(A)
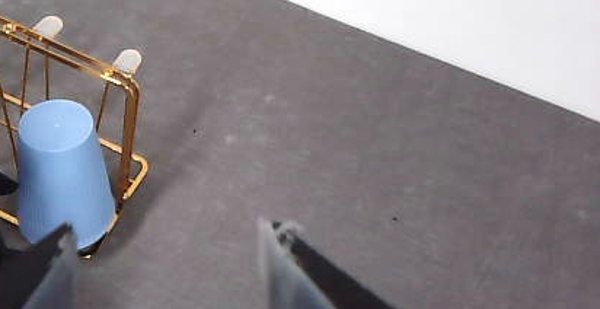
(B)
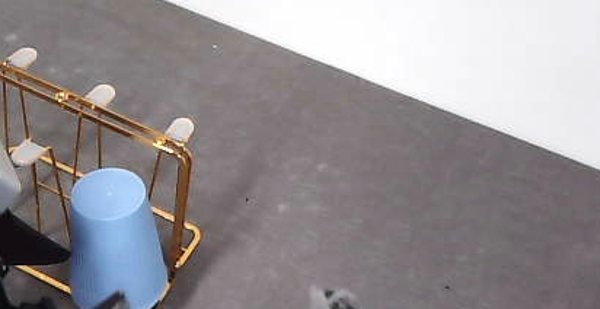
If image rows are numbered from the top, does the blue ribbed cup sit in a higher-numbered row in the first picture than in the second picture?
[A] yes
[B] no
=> B
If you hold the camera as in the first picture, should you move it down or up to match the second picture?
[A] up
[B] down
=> A
